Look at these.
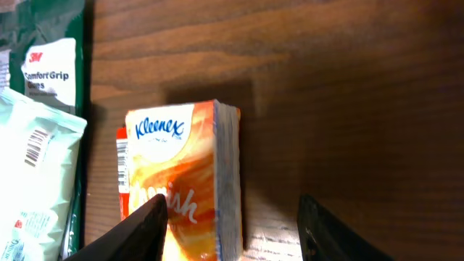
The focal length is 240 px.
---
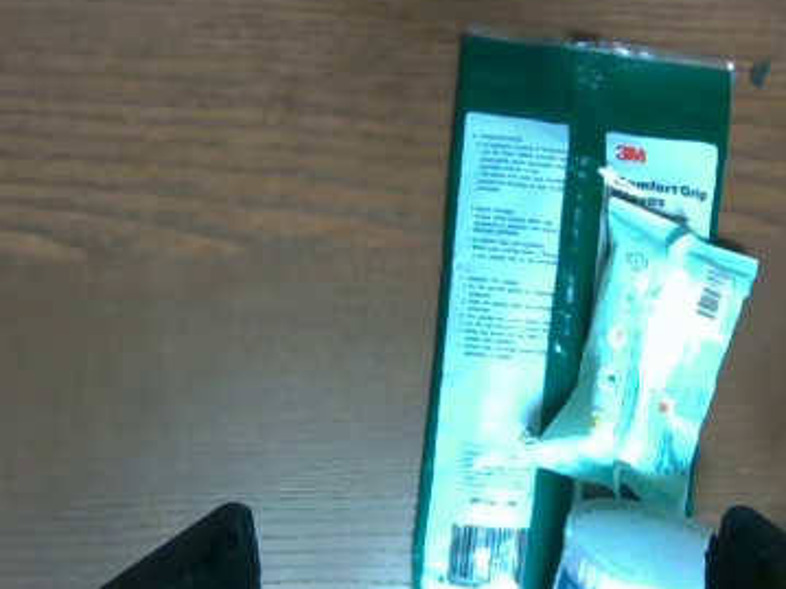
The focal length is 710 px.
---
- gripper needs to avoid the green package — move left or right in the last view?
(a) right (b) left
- b
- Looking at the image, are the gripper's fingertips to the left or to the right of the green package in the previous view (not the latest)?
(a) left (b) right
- b
